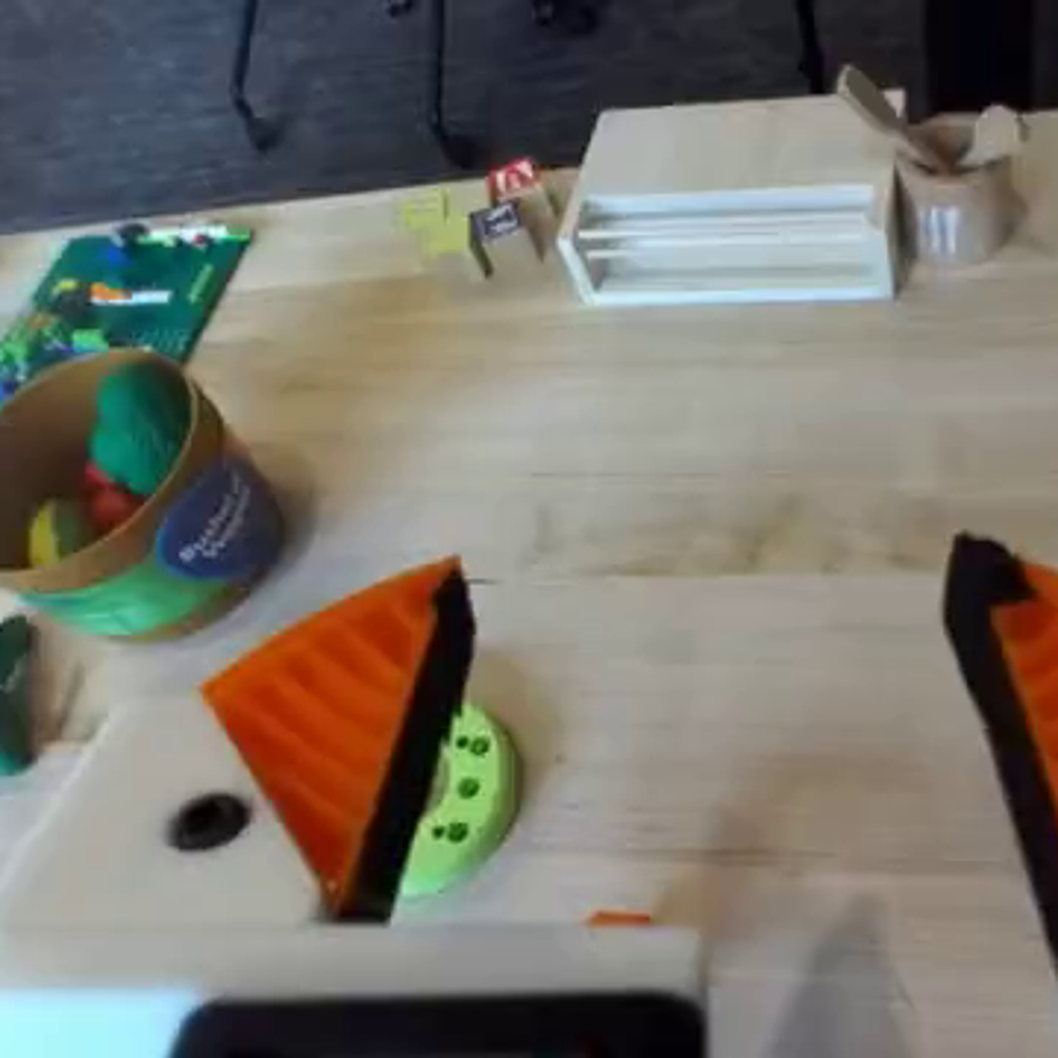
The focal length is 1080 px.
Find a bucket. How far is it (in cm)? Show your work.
Position in the image: (174, 568)
Edges: (14, 395), (200, 627)
Apparent size = √((200 − 14)² + (627 − 395)²) = 297 px
Physical size ≈ 16.0 cm
Distance from the camera = focal length × physical size ÷ apparent size = 1080 × 16.0 ÷ 297 = 58.2 cm
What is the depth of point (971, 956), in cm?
42.7
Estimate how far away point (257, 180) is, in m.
2.29
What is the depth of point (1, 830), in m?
0.54
